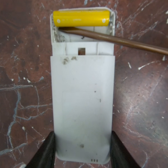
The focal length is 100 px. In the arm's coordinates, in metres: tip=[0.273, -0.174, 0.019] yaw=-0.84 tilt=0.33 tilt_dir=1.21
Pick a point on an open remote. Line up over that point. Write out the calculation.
Open remote: pixel (82, 93)
Spot straight below the gripper: (83, 138)
Offset right in the image: about 0.001 m
Offset up in the image: about 0.045 m
Image right, in the arm's axes = (cos(yaw), sin(yaw)) = (cos(-0.84), sin(-0.84)) = (0.667, -0.745)
Image up, in the arm's axes = (-sin(yaw), cos(yaw)) = (0.745, 0.667)
Move = offset right * image right + offset up * image up = 0.001 * (0.667, -0.745) + 0.045 * (0.745, 0.667) = (0.034, 0.029) m
Target = tip + move = (0.273, -0.174) + (0.034, 0.029) = (0.307, -0.145) m
Length of the move = sqrt(0.034^2 + 0.029^2) = 0.045 m
Lined up before the move (within 0.02 m)? 0.045 >= 0.02, so no
